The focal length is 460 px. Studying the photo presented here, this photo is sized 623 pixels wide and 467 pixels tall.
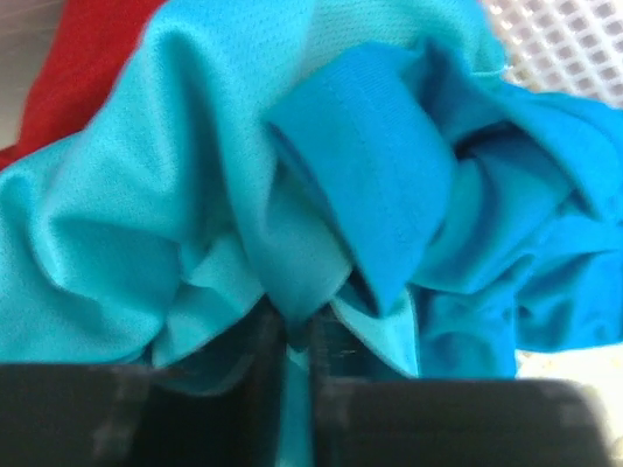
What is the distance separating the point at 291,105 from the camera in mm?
102

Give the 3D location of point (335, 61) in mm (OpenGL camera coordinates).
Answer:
(6, 41, -108)

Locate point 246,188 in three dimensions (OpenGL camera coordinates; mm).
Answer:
(-15, 10, -107)

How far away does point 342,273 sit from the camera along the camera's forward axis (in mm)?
113

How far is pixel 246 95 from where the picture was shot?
99 millimetres

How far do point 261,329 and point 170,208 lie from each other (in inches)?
1.51

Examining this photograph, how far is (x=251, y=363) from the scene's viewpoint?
8.1 centimetres

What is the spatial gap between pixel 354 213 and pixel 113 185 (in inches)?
2.18

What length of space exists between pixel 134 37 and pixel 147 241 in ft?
0.183

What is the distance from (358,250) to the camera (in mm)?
107

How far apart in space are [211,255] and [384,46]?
0.248ft

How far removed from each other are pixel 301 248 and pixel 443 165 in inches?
1.71

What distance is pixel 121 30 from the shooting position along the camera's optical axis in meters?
0.127

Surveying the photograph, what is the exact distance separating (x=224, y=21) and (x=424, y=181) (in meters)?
0.059

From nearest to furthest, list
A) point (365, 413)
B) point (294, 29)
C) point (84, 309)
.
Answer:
1. point (365, 413)
2. point (294, 29)
3. point (84, 309)

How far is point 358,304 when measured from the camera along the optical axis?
0.381ft

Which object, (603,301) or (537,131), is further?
(603,301)

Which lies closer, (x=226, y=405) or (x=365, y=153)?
(x=226, y=405)

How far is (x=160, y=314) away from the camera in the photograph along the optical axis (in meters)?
0.141

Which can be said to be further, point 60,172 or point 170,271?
point 170,271

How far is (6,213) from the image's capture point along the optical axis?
4.36 inches

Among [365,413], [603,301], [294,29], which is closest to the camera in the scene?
[365,413]

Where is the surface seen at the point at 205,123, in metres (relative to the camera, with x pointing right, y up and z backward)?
(-0.024, 0.025, -0.105)
